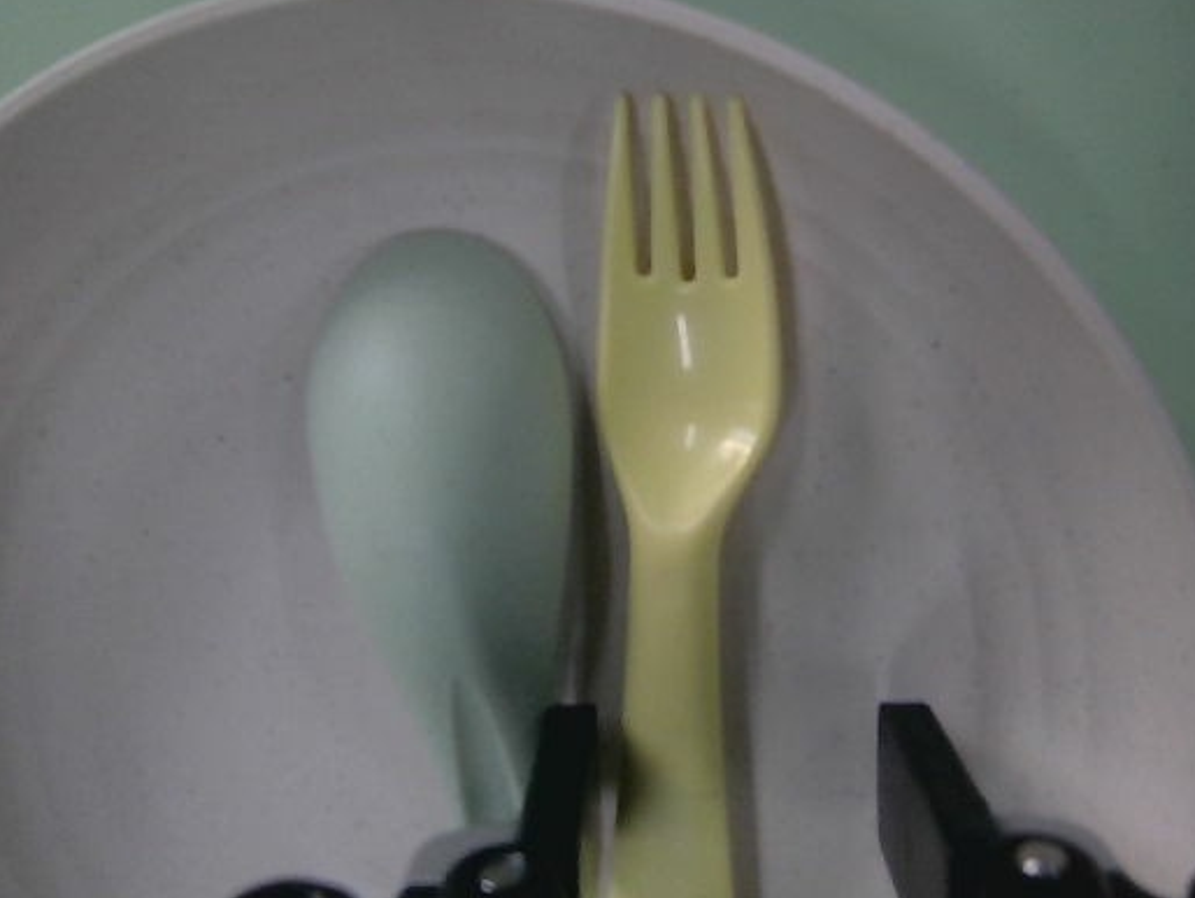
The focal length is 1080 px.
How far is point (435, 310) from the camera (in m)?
0.14
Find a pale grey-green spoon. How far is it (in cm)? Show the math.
Position in the image: (445, 450)
Edge pixels: (327, 534), (578, 520)
Apparent size = sqrt((578 - 327)**2 + (534 - 520)**2) = 251 px
True size ~ 3.4 cm
Depth = focal length * true size / apparent size = 1080 * 3.4 / 251 = 14.6 cm
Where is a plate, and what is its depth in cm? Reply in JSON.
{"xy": [1024, 519], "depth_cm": 14.8}
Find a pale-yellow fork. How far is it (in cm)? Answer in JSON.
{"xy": [687, 403], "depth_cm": 14.8}
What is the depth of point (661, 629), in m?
0.15
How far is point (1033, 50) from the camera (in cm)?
15.0
